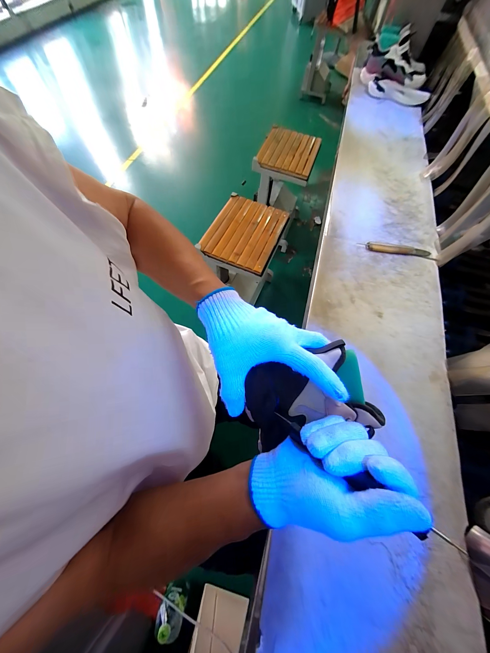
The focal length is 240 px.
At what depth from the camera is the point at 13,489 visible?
0.14 metres

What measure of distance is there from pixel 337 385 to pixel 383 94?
1427 mm

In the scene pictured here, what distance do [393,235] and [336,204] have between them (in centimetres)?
18.5

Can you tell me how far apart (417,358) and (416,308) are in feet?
0.42

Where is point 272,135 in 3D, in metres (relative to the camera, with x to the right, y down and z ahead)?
(0.147, -1.038, 1.281)

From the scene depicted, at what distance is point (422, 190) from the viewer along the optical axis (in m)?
0.74

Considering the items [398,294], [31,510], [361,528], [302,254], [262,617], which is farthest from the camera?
[302,254]

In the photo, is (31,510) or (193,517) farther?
(193,517)

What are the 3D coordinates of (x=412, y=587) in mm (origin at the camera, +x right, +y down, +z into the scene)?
(238, 373, 336)

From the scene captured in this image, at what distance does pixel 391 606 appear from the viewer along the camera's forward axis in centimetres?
33.0

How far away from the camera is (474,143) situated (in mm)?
641

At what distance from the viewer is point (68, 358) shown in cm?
18.0

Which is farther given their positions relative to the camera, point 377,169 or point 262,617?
point 377,169

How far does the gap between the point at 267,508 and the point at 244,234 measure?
947mm

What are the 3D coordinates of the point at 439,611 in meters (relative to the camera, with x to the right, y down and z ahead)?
(0.270, 0.396, 0.327)

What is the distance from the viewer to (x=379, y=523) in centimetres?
18.0

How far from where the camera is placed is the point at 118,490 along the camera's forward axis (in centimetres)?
25.3

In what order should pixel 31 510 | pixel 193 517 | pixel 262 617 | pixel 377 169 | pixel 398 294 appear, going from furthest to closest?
pixel 377 169 > pixel 398 294 > pixel 262 617 > pixel 193 517 > pixel 31 510

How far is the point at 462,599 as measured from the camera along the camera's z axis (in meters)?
0.33

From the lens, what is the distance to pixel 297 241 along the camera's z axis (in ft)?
5.55

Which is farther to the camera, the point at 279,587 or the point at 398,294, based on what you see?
the point at 398,294

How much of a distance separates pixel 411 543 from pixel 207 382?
42.5cm

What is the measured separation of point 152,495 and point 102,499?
3.26 inches
